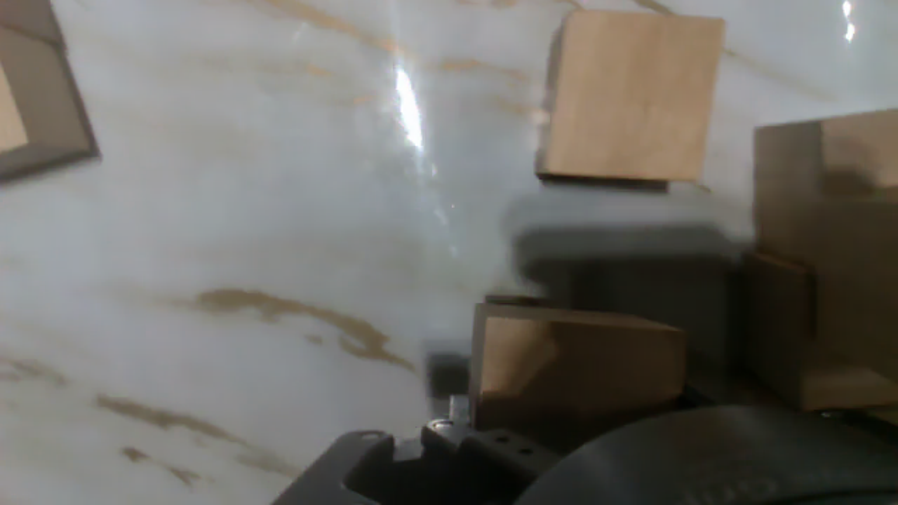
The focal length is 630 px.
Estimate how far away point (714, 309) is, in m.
0.305
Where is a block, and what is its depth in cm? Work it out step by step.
Location: (640, 58)
Opposite edges: (555, 85), (711, 110)
Apparent span = sqrt((711 - 555)^2 + (110 - 85)^2) = 158 px
Actual span ≈ 5.8 cm
Depth = focal length * actual span / apparent span = 630 * 5.8 / 158 = 23.1 cm
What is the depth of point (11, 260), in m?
0.301
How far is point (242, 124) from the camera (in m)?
0.292
